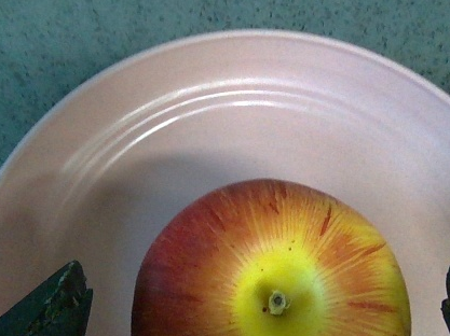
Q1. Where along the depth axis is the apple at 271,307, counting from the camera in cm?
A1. 9.3 centimeters

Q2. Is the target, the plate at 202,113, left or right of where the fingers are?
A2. Left

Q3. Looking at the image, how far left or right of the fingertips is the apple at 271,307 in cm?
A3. Right by 0.2 centimeters

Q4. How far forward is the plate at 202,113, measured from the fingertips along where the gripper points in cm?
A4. 9.2 centimeters

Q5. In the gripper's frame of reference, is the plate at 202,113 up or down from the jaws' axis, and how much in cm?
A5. Up by 0.2 centimeters

